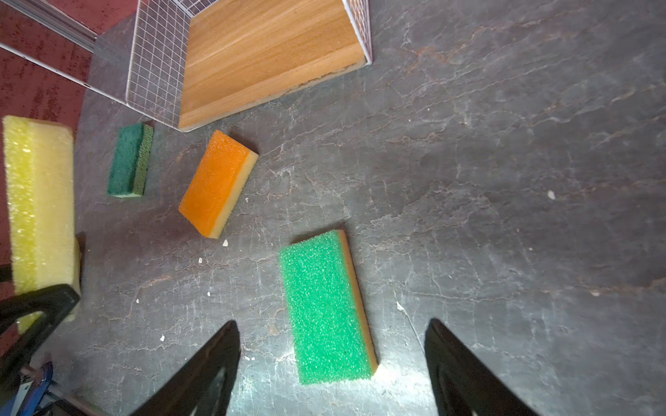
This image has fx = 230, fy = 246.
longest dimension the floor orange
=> about 11.5 cm
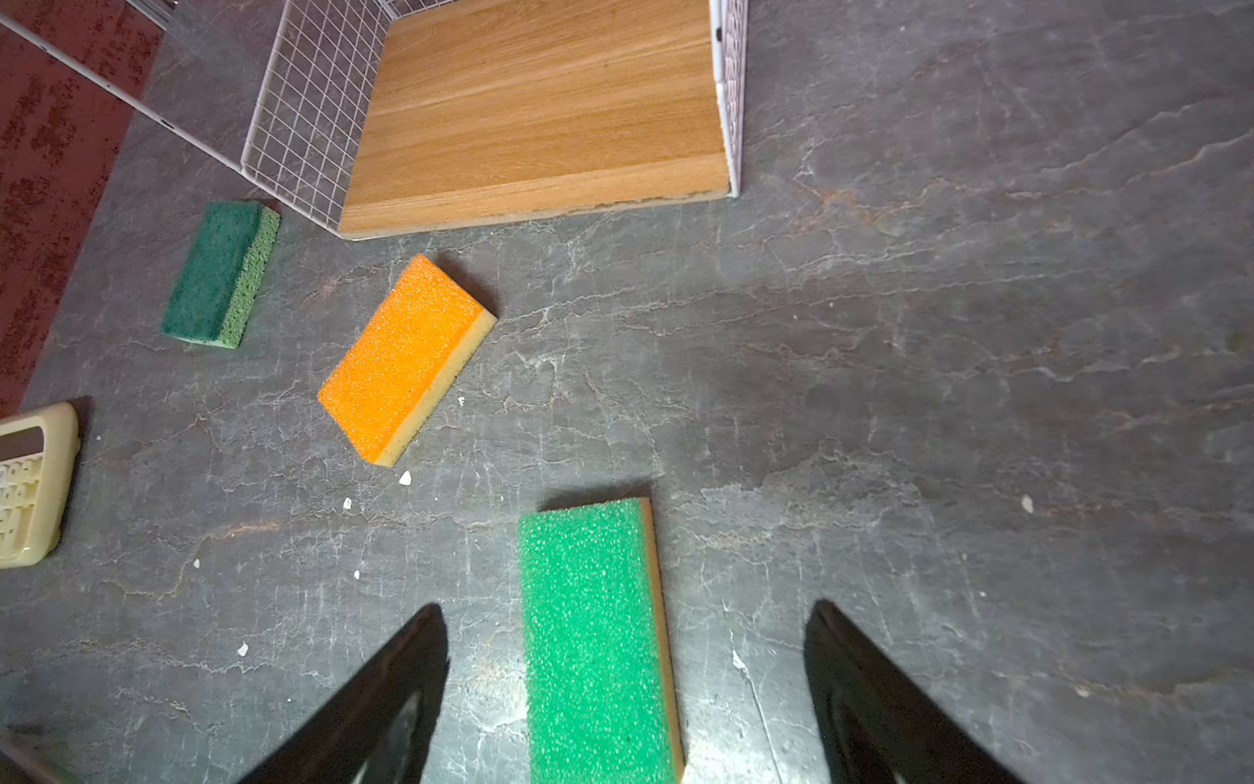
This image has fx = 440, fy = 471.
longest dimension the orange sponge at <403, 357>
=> about 11.5 cm
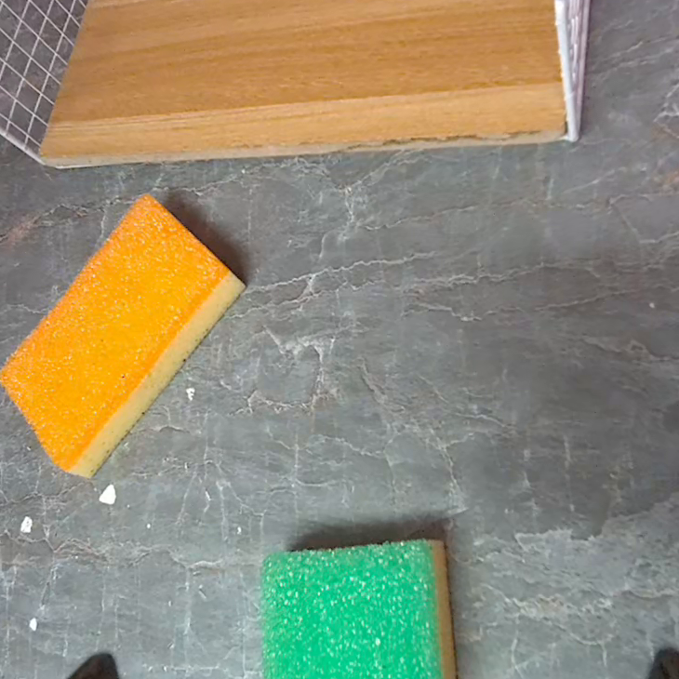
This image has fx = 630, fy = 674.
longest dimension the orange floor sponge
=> about 11.5 cm
